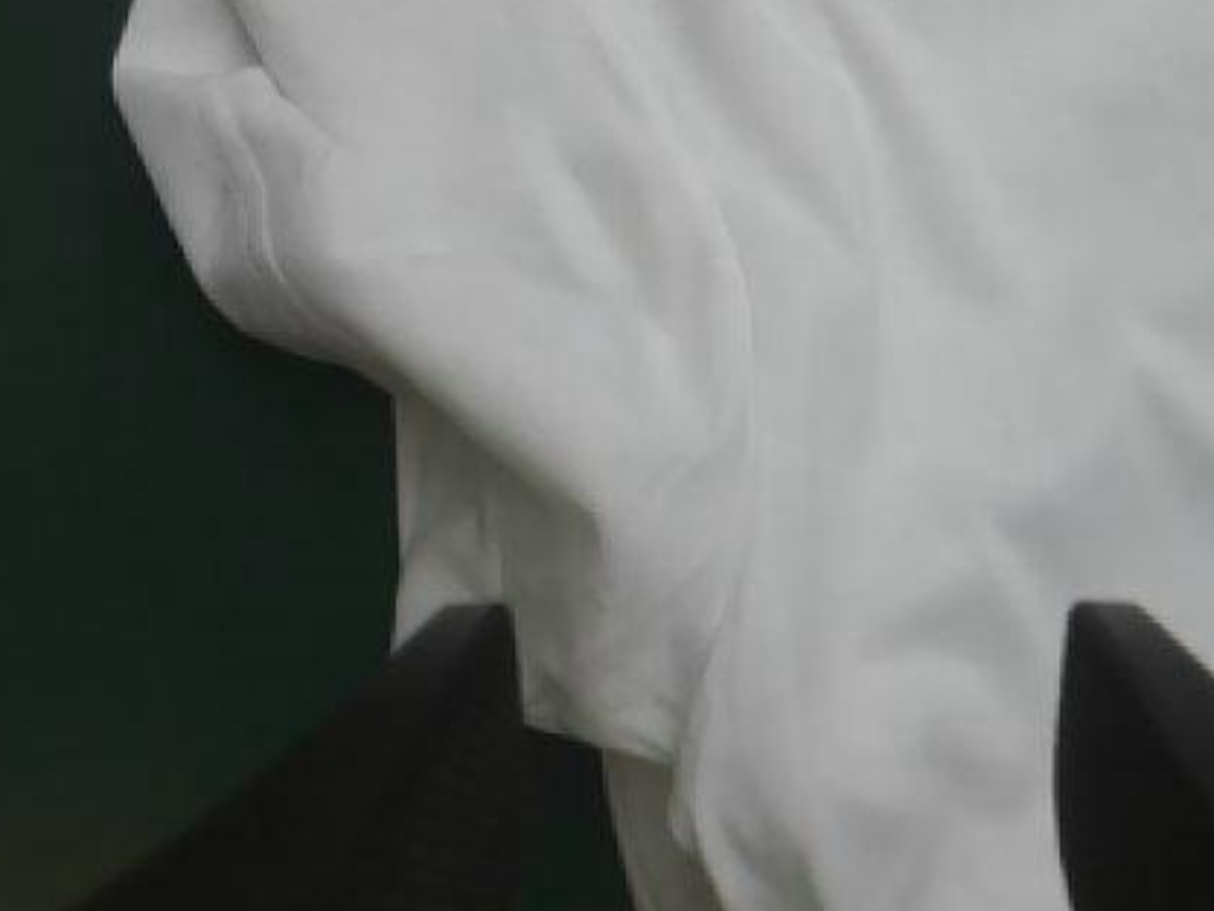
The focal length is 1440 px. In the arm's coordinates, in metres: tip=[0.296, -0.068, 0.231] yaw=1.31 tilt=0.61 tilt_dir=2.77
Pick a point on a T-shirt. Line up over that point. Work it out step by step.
T-shirt: at (1096, 225)
Where the gripper would land: (747, 694)
Error right in the picture ≈ 0.072 m
Error up in the picture ≈ 0.088 m
Picture right, in the arm's axes = (cos(yaw), sin(yaw)) = (cos(1.31), sin(1.31)) = (0.258, 0.966)
Picture up, in the arm's axes = (-sin(yaw), cos(yaw)) = (-0.966, 0.258)
Move = error right × picture right + error up × picture up = 0.072 × (0.258, 0.966) + 0.088 × (-0.966, 0.258) = (-0.066, 0.092) m
Target = tip + move = (0.296, -0.068) + (-0.066, 0.092) = (0.230, 0.024) m
Length of the move = √((-0.066)² + 0.092²) = 0.113 m
Lined up to begin with (within 0.02 m)? 0.113 ≥ 0.02, so no
